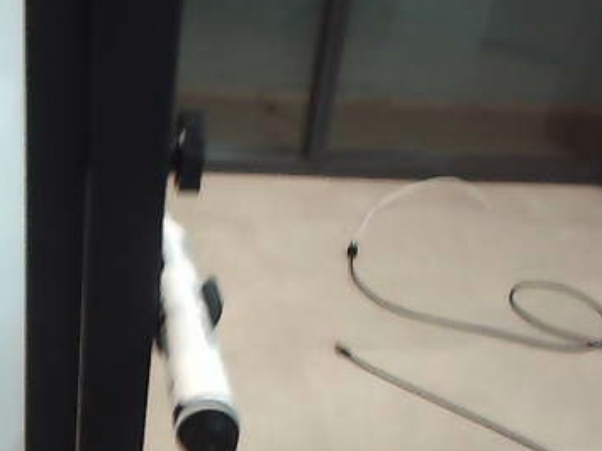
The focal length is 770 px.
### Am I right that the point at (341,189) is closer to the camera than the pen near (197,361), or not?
Nope

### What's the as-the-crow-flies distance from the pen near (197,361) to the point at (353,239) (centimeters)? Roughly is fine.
Around 196 cm

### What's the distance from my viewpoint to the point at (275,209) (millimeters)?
Around 2221 mm

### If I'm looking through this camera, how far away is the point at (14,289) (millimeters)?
Around 211 mm

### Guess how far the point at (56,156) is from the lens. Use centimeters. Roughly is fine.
Around 19 cm

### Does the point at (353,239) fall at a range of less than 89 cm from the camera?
Nope

